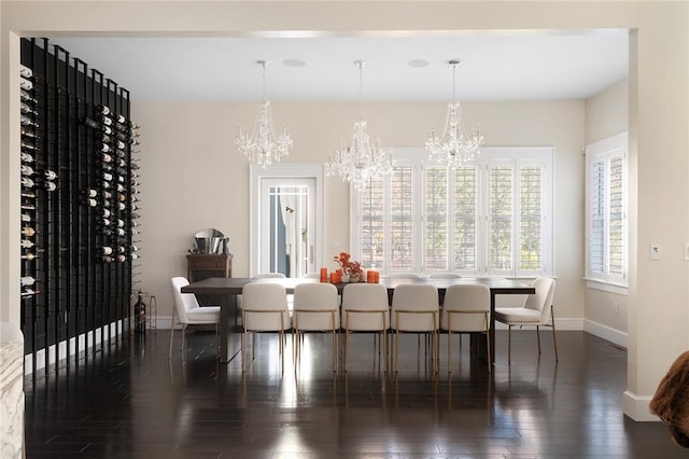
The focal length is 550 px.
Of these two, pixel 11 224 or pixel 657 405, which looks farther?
pixel 11 224

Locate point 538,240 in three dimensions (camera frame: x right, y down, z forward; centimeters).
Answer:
(269, 16, 761)

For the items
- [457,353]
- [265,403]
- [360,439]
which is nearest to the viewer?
[360,439]

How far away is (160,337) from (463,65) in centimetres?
485

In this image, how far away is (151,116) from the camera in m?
7.62

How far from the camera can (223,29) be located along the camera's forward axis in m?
3.97

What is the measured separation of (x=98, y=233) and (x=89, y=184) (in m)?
0.55

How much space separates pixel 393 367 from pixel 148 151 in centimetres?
464

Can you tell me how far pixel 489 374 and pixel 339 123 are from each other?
13.3 feet

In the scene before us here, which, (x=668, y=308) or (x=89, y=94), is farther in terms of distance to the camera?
(x=89, y=94)

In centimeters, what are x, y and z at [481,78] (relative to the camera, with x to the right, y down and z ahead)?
(162, -178, 648)

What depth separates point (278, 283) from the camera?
5320mm

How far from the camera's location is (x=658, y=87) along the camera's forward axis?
3.90 meters

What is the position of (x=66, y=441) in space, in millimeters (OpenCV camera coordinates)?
(-1728, 1314, 3412)

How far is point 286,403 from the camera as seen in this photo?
416 cm

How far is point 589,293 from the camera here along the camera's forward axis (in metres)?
7.39

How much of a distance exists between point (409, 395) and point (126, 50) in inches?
169

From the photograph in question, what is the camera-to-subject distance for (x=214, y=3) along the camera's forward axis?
3.96 m

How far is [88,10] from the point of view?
12.9 feet

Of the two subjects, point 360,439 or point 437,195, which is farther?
point 437,195

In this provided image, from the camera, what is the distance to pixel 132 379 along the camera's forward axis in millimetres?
4855

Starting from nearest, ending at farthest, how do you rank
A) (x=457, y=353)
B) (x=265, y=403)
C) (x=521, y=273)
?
(x=265, y=403)
(x=457, y=353)
(x=521, y=273)

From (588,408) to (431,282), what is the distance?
2140mm
